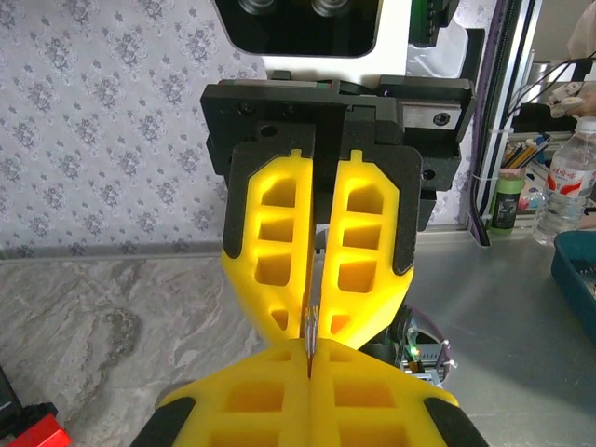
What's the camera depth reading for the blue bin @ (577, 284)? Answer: That's 50.1 cm.
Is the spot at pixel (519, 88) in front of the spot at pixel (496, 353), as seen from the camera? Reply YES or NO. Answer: NO
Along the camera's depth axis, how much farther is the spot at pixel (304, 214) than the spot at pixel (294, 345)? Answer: Just about 2.5 cm.
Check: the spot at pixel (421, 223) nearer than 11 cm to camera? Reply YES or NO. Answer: NO
